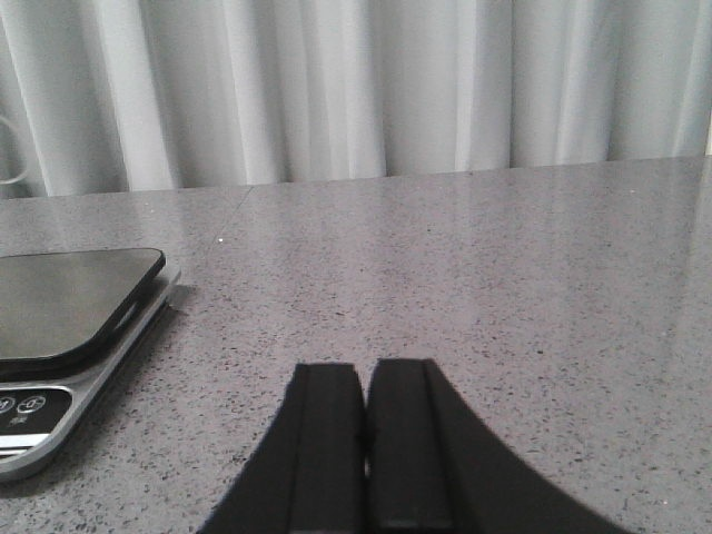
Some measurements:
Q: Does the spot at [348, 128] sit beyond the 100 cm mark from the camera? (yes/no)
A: no
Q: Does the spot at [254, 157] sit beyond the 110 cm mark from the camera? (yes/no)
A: no
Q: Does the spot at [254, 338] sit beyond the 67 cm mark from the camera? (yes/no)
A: no
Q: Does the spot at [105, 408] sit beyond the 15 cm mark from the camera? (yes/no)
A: yes
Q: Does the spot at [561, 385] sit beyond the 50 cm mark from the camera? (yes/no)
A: no
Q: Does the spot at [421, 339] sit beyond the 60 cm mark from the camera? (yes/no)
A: no
